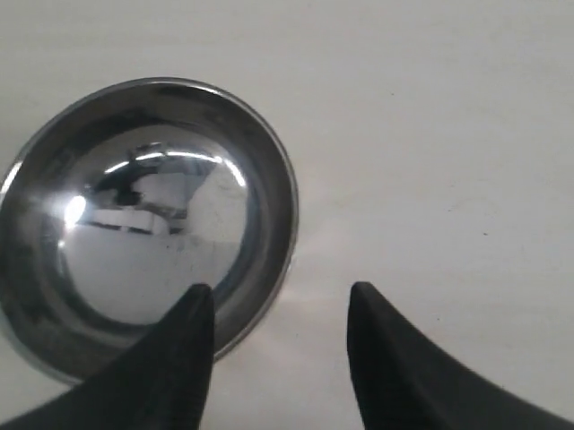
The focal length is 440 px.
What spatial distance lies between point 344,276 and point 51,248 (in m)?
0.153

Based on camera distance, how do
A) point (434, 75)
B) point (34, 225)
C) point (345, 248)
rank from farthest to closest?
1. point (434, 75)
2. point (345, 248)
3. point (34, 225)

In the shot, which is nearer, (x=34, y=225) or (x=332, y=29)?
(x=34, y=225)

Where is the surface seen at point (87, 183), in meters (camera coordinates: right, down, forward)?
(-0.104, -0.007, 0.234)

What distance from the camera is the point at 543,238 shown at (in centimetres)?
24.5

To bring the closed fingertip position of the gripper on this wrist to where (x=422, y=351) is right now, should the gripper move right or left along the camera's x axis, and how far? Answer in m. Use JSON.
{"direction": "right", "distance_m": 0.026}

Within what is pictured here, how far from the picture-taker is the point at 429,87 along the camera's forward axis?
283mm

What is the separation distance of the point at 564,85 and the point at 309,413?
0.808ft

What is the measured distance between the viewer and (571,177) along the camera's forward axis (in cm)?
25.7

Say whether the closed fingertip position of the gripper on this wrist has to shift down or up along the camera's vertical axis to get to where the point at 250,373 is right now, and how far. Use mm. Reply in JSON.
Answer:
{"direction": "down", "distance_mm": 60}

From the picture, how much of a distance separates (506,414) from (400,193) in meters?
0.203

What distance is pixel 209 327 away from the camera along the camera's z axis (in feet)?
0.331

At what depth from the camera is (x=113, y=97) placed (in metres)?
0.222

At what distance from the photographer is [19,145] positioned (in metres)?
0.286

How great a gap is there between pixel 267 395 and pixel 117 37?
254 mm

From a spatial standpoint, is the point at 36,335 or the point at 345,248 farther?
the point at 345,248

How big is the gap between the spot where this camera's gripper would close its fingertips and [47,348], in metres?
0.122

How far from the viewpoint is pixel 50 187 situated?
0.725 feet

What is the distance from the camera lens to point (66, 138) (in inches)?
8.70

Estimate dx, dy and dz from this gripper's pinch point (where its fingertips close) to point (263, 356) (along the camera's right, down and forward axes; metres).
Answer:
(-0.011, 0.052, 0.113)

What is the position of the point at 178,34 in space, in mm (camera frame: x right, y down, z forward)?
(-74, -113, 310)

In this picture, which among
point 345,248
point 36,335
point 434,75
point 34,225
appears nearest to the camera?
point 36,335

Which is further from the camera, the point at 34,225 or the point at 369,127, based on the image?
the point at 369,127

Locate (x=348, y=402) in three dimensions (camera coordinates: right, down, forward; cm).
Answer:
(3.1, 10.3, 22.3)

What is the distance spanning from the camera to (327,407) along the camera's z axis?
0.223m

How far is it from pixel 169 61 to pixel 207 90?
10.3cm

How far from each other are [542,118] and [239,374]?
0.758 feet
